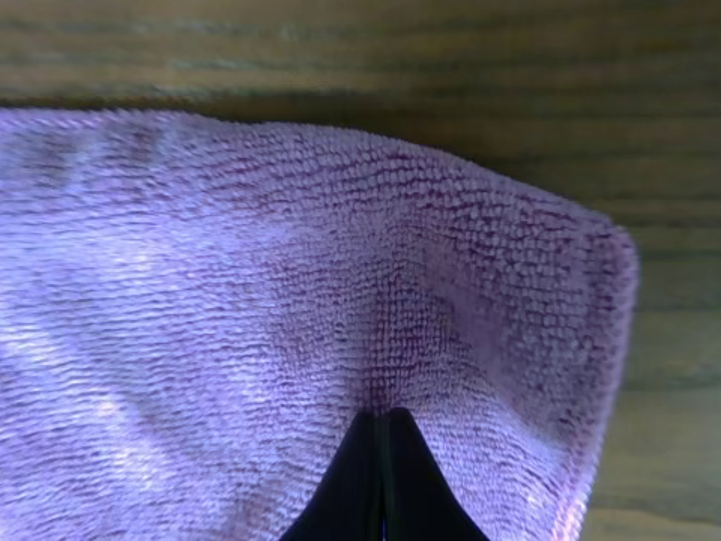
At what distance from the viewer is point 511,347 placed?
0.311ft

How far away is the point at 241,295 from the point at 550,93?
0.235 ft

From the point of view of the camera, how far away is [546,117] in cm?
9.1

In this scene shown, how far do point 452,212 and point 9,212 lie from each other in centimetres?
8.6

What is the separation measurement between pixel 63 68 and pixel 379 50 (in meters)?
0.062

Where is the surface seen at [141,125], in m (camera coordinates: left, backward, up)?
(0.041, -0.092, 0.027)

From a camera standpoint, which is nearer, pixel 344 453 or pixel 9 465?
pixel 344 453

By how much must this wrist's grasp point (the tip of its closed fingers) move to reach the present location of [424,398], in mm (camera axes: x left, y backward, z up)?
(-11, -8, 7)

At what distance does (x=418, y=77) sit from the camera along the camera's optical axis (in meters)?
0.091

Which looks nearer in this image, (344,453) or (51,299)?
(344,453)

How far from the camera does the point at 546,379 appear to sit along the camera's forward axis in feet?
0.313

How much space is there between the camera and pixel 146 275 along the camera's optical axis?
3.91 inches

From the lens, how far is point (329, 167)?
0.290 feet

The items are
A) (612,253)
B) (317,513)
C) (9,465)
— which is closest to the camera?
(317,513)

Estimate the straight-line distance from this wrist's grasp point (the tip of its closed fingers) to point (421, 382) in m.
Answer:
0.017

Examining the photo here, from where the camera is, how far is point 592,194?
0.093 m

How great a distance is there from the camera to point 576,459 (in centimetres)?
10.0

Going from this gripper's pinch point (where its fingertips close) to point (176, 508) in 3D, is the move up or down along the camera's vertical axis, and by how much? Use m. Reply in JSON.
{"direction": "down", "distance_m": 0.021}

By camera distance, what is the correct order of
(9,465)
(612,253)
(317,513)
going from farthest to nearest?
(9,465), (612,253), (317,513)

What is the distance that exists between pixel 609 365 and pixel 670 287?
2.2 centimetres

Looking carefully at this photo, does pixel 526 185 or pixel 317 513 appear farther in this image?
pixel 526 185

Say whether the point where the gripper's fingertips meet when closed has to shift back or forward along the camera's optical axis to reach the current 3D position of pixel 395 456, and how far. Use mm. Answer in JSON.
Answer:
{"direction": "back", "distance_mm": 20}

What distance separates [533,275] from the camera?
9.0 cm

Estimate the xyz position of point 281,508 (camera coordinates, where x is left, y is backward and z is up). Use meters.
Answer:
(0.018, -0.113, -0.055)

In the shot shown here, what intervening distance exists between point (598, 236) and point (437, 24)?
4.9 centimetres

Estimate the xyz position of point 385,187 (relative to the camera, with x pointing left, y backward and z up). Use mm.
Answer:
(-5, -89, 15)

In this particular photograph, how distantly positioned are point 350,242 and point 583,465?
0.067 meters
